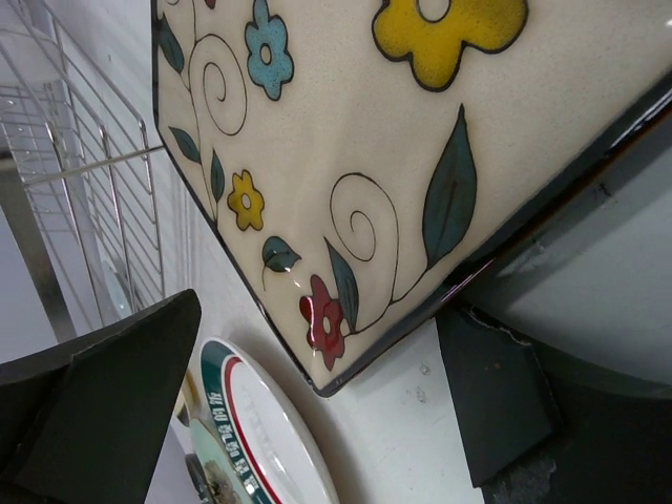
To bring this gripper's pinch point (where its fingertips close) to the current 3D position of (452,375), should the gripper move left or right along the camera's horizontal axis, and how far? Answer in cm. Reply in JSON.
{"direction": "right", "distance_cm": 4.5}

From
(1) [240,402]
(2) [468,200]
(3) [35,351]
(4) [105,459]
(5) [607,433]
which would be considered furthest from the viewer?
(3) [35,351]

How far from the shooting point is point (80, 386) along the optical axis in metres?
0.079

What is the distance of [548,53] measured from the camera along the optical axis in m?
0.090

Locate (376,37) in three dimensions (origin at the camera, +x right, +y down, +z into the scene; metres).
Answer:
(0.012, -0.067, 0.124)

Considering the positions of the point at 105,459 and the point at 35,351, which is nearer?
the point at 105,459

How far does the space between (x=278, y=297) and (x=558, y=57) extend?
16.7 cm

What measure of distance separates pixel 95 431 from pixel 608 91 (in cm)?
12.7

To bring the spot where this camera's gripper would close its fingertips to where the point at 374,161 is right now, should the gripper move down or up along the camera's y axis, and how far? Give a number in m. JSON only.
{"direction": "up", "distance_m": 0.050}

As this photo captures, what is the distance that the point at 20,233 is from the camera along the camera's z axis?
24.3 cm

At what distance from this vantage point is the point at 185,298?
0.137 m

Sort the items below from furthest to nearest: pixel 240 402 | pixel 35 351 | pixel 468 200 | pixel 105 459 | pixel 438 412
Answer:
pixel 35 351 > pixel 240 402 > pixel 438 412 > pixel 468 200 > pixel 105 459

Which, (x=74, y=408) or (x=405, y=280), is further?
(x=405, y=280)

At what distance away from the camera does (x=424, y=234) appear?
0.423ft

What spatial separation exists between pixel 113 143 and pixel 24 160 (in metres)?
0.272

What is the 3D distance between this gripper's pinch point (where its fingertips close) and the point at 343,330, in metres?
0.035

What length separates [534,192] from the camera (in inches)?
3.85

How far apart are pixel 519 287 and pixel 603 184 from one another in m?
0.038

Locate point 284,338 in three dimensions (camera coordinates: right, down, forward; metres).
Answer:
(-0.028, 0.044, 0.224)

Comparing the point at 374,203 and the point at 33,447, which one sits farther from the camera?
the point at 374,203

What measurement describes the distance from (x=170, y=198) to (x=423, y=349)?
0.275m

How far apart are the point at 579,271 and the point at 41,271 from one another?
11.96 inches

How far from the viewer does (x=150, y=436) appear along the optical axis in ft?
0.361

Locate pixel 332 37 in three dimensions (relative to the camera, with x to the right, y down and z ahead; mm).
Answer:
(-1, -75, 139)

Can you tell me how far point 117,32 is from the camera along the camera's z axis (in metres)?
0.325

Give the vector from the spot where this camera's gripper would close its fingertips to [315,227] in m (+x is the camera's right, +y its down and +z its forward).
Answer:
(-0.003, -0.030, 0.033)

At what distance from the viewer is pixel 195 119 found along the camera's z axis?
9.34 inches
